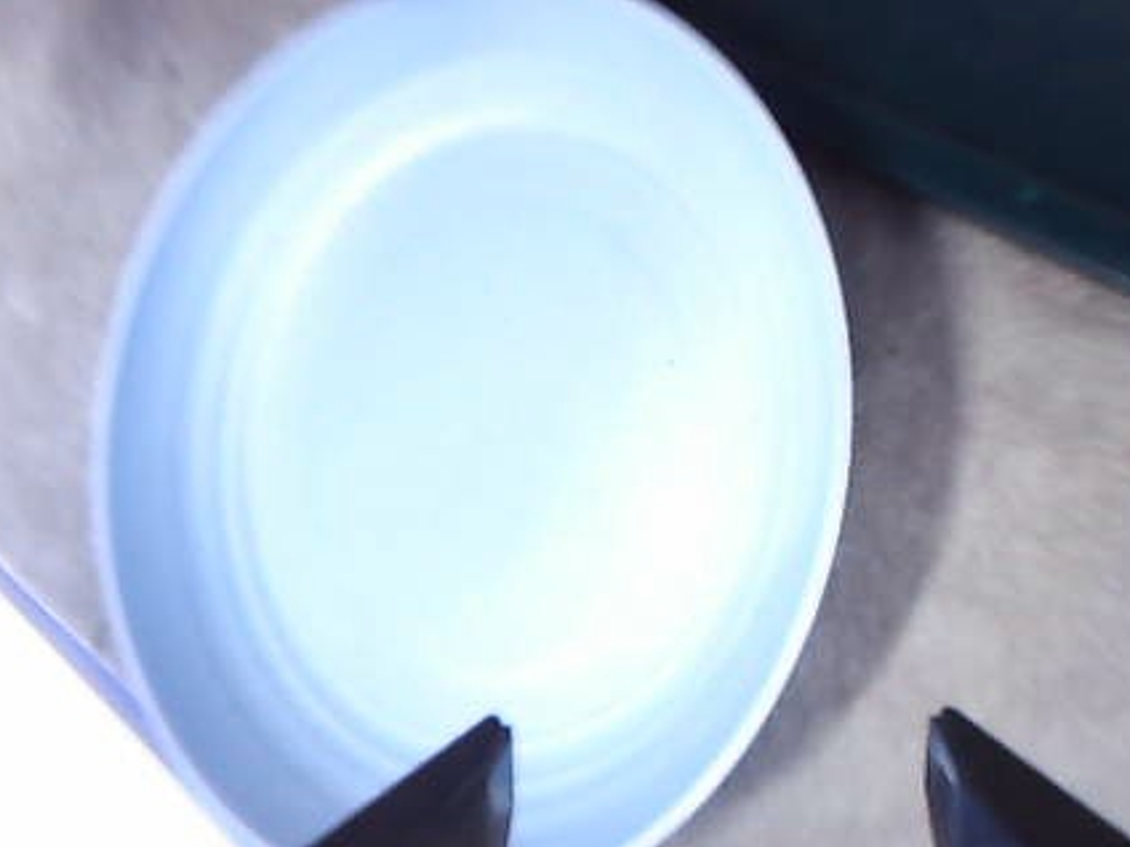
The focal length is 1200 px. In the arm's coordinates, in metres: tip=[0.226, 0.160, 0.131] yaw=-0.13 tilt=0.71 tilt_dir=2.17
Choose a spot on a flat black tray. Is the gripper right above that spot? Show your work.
Flat black tray: pixel (1123, 43)
Spot straight below the gripper: (1016, 703)
Gap right in the picture ≈ 0.024 m
Gap up in the picture ≈ 0.117 m
Picture right, in the arm's axes = (cos(yaw), sin(yaw)) = (cos(-0.13), sin(-0.13)) = (0.992, -0.130)
Picture up, in the arm's axes = (-sin(yaw), cos(yaw)) = (0.130, 0.992)
Move = gap right × picture right + gap up × picture up = 0.024 × (0.992, -0.130) + 0.117 × (0.130, 0.992) = (0.039, 0.113) m
New position = tip + move = (0.226, 0.160) + (0.039, 0.113) = (0.265, 0.273) m
Length of the move = √(0.039² + 0.113²) = 0.120 m
Lined up (within 0.02 m)? 0.120 ≥ 0.02, so no
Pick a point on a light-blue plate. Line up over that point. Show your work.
Light-blue plate: pixel (486, 387)
Spot straight below the gripper: (1016, 703)
Gap right in the picture ≈ -0.121 m
Gap up in the picture ≈ 0.068 m
Picture right, in the arm's axes = (cos(yaw), sin(yaw)) = (cos(-0.13), sin(-0.13)) = (0.992, -0.130)
Picture up, in the arm's axes = (-sin(yaw), cos(yaw)) = (0.130, 0.992)
Move = gap right × picture right + gap up × picture up = -0.121 × (0.992, -0.130) + 0.068 × (0.130, 0.992) = (-0.111, 0.083) m
New position = tip + move = (0.226, 0.160) + (-0.111, 0.083) = (0.115, 0.243) m
Length of the move = √((-0.111)² + 0.083²) = 0.139 m
Lined up before the move (within 0.02 m)? 0.139 ≥ 0.02, so no
